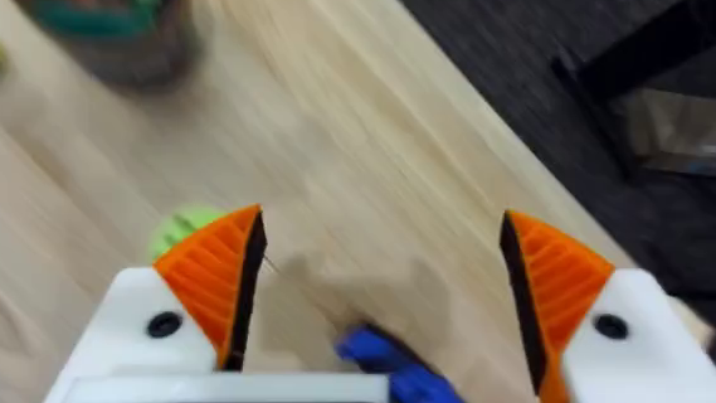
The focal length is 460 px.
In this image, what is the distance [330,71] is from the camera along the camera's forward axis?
1.704 ft

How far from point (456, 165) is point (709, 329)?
0.339m

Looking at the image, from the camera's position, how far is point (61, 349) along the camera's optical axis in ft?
1.403

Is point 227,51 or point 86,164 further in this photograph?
point 227,51

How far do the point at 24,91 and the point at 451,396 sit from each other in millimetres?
505

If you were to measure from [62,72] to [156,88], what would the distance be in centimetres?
8.5

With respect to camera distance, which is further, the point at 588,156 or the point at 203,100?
the point at 588,156

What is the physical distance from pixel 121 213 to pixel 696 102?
1.756m

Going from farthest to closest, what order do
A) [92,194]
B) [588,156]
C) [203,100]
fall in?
[588,156] > [203,100] > [92,194]

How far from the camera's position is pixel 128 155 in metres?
0.463

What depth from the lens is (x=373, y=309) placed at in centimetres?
48.8

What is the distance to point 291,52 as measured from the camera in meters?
0.513

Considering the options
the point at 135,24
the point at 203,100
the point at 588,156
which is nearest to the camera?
the point at 135,24

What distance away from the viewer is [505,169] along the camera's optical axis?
54.8 centimetres

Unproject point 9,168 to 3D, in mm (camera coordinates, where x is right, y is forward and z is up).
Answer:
(-321, 440, 31)

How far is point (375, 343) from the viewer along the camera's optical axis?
1.471 feet

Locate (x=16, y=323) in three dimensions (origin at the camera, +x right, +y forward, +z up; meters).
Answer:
(-0.303, 0.424, -0.108)

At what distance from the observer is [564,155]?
1.564 m

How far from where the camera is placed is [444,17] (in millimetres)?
1548

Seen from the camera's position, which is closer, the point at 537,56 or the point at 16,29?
the point at 16,29

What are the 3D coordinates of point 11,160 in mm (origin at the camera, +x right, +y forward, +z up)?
(-320, 442, 38)

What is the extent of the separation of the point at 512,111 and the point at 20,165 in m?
1.418

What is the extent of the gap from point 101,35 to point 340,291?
1.020 ft
